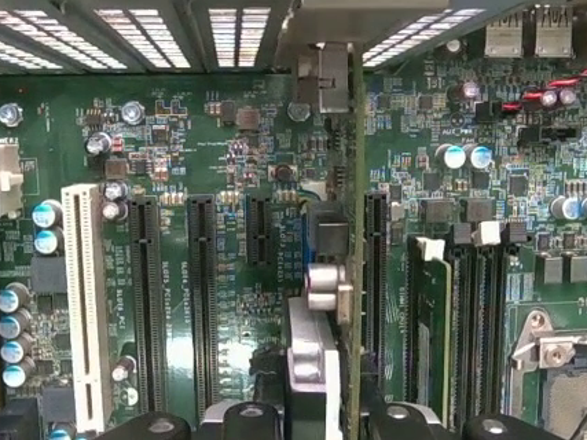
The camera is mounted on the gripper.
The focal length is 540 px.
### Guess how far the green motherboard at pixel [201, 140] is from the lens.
19.1 centimeters.

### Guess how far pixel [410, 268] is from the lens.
20.3 centimeters.

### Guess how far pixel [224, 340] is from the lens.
20.1 centimeters.

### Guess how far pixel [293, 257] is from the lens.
20.0 centimeters.

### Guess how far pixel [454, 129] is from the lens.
20.0 centimeters.

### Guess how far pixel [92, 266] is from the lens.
18.1 centimeters.

